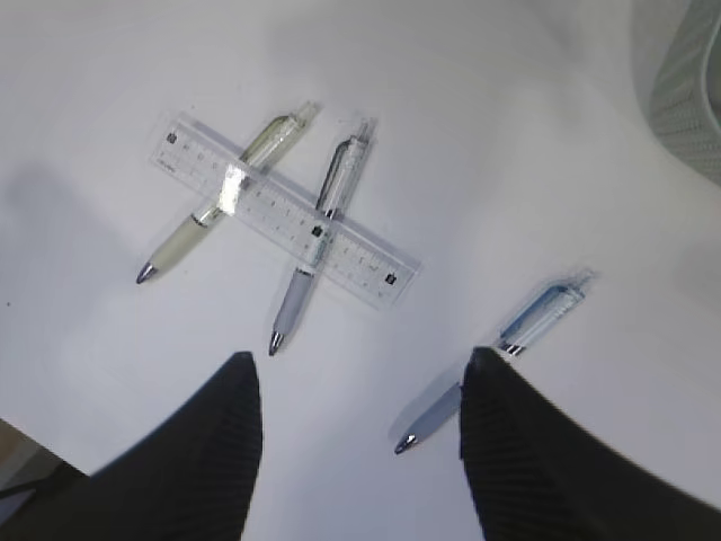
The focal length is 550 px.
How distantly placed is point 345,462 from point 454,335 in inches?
4.02

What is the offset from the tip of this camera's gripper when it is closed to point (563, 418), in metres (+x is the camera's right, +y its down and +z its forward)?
(0.033, 0.002, -0.033)

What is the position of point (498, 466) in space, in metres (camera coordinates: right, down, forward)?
(0.023, 0.037, 0.094)

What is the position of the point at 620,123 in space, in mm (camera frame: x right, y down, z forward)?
(139, -68, 302)

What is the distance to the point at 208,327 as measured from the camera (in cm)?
34.0

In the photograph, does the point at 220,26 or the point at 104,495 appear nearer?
the point at 104,495

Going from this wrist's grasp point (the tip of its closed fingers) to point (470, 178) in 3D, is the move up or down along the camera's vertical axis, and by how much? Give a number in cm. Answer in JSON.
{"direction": "up", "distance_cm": 6.5}

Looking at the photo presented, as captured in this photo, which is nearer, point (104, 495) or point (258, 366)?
point (104, 495)

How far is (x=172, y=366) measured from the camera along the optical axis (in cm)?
34.5

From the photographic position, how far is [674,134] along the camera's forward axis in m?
0.26

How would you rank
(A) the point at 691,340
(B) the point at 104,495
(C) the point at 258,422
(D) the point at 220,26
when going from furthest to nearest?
(D) the point at 220,26 > (A) the point at 691,340 > (C) the point at 258,422 > (B) the point at 104,495

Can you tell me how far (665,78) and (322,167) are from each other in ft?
0.59

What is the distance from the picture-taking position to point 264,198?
31.7 centimetres

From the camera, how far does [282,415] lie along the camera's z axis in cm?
33.7

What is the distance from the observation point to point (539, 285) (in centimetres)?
31.2

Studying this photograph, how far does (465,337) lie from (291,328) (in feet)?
0.34

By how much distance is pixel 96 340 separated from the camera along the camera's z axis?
350 mm

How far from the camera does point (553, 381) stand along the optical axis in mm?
315

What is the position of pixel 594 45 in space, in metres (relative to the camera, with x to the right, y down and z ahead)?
(0.125, -0.110, 0.301)

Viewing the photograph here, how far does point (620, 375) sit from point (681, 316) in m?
0.05

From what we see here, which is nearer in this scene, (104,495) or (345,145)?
(104,495)

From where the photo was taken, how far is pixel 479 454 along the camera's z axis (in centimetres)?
10.5

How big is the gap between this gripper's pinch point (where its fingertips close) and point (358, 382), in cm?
21.5

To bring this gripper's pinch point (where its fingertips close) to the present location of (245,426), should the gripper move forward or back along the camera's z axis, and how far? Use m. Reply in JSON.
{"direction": "back", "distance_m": 0.018}

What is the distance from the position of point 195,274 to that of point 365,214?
11.1cm

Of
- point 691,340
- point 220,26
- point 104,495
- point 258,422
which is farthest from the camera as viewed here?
point 220,26

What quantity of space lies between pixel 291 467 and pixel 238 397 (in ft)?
0.87
